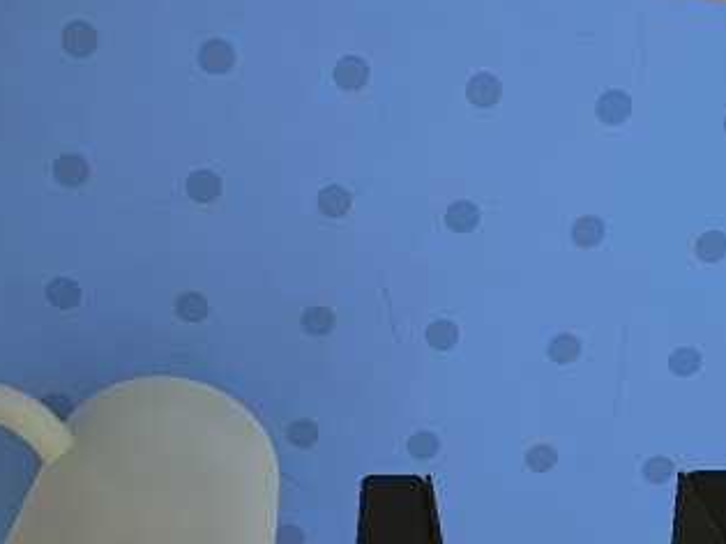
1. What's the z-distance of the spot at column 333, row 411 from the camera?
31.3 cm
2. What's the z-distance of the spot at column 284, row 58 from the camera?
27.4 cm
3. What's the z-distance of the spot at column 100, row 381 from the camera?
30.6 cm
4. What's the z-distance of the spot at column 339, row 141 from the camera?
28.3 cm
